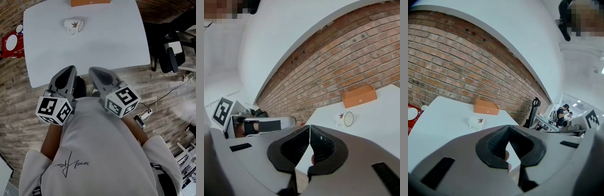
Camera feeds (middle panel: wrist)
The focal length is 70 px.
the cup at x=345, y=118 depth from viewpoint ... 28.3 cm.
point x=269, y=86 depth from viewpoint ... 123.1 cm.
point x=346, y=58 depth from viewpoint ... 40.9 cm.
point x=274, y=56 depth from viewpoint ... 65.4 cm.
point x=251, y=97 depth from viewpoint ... 188.8 cm.
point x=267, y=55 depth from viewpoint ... 71.2 cm.
